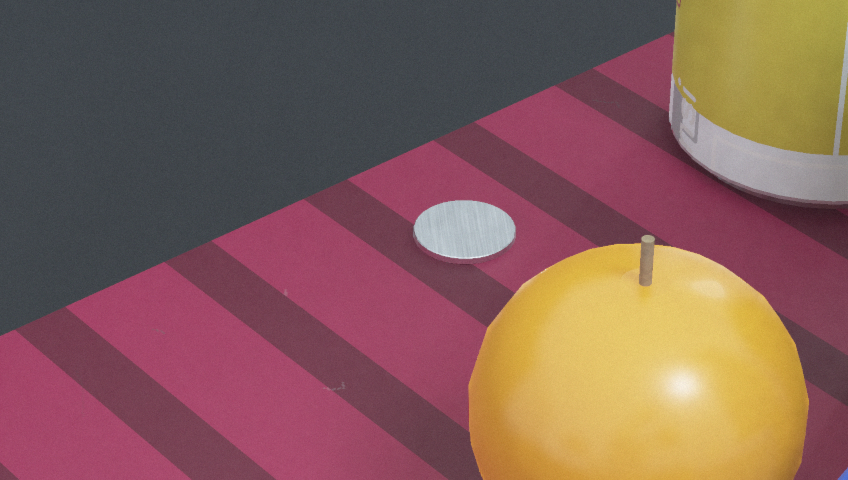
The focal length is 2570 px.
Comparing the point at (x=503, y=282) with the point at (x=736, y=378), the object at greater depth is the point at (x=503, y=282).
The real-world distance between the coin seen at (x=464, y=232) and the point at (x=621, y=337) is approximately 132 mm.
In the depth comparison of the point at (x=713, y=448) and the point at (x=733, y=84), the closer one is the point at (x=713, y=448).
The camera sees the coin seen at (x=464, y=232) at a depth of 606 mm.
